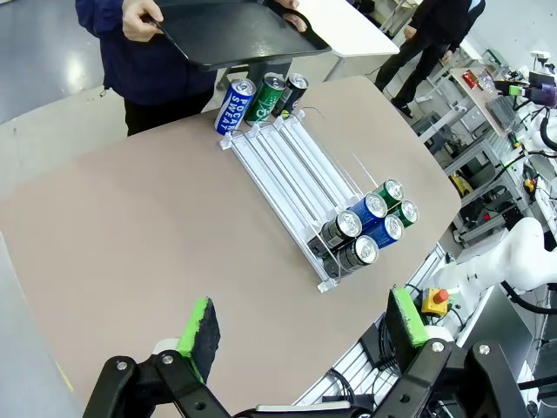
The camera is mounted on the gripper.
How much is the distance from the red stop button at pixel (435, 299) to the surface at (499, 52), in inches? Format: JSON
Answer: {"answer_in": 138.2}
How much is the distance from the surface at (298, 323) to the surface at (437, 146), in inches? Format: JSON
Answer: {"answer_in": 85.5}
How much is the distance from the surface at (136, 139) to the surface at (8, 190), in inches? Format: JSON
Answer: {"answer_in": 46.4}
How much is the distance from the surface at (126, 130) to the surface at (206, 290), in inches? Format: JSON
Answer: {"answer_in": 55.2}
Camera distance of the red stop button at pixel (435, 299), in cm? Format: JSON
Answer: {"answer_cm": 83.7}
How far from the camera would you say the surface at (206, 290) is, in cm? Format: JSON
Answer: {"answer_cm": 52.2}
